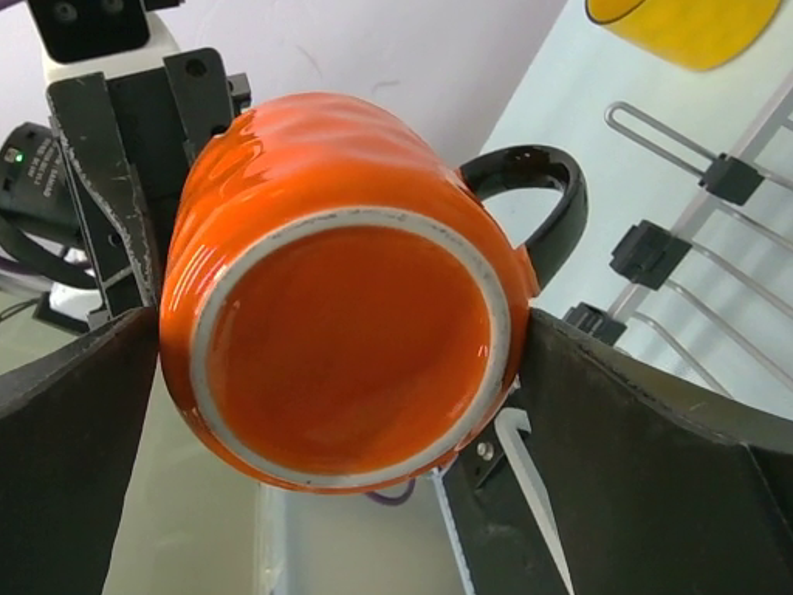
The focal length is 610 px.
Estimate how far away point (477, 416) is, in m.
0.132
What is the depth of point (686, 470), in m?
0.073
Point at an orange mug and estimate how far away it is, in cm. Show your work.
Position in the image: (346, 292)
Endpoints: (169, 254), (521, 344)
Apparent size = √((521 - 169)² + (344 - 254)²) = 363 px
Real size ≈ 7.8 cm
Distance from the camera = focal length × real size / apparent size = 610 × 7.8 / 363 = 13.1 cm
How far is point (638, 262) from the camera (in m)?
0.306
